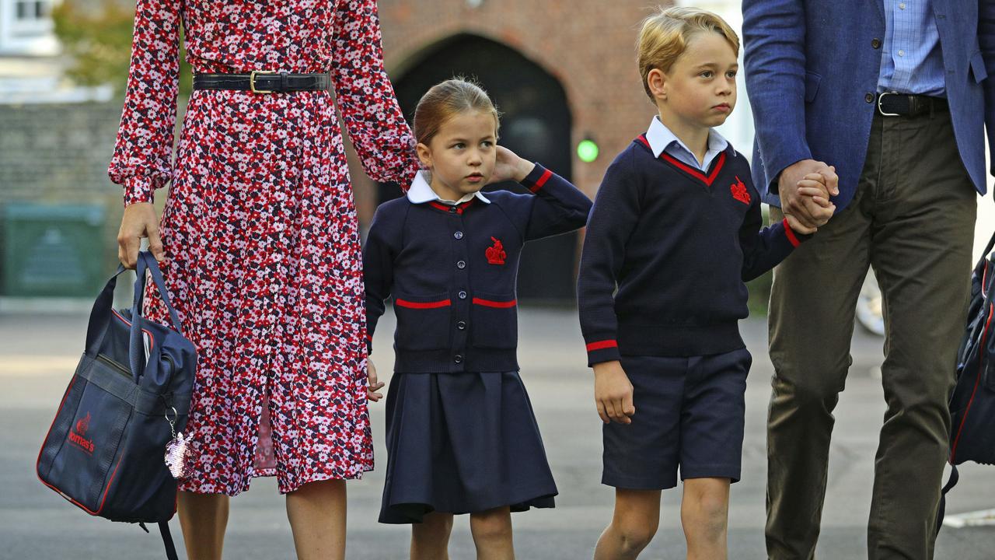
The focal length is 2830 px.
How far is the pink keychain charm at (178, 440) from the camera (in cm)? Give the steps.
Endpoints: (177, 411), (170, 474)
Physical size ~ 15.8 cm
Apparent size = sqrt((177 - 170)**2 + (474 - 411)**2) = 63 px
Depth = focal length * physical size / apparent size = 2830 * 15.8 / 63 = 709.7 cm
